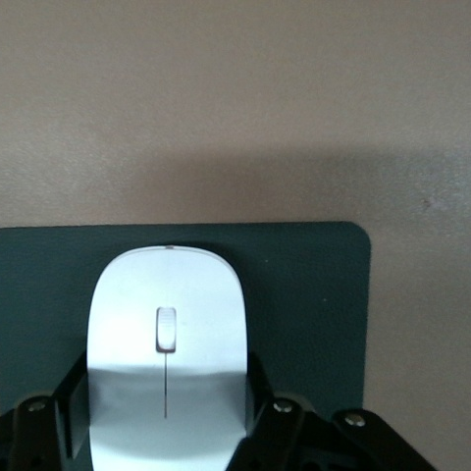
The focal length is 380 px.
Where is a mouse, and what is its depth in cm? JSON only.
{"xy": [167, 340], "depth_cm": 14.1}
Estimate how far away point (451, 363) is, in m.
0.162
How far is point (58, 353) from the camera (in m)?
0.167
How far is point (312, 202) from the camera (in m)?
0.155
